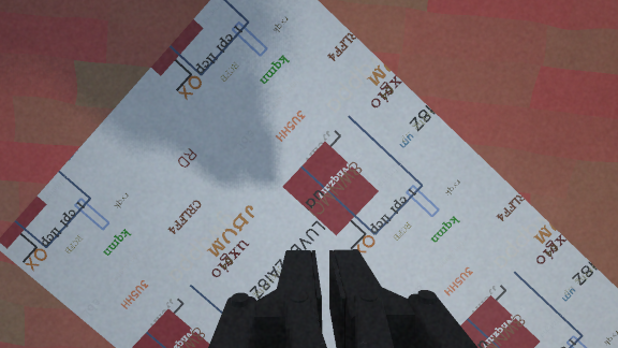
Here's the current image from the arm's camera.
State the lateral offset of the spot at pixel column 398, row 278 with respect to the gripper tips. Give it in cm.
Right: 4.6 centimeters.

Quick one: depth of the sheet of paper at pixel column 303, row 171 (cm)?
18.8 centimeters.

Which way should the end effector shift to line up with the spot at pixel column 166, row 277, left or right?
Left.

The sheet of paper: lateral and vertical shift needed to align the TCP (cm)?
Left: 0.6 centimeters; up: 2.9 centimeters.

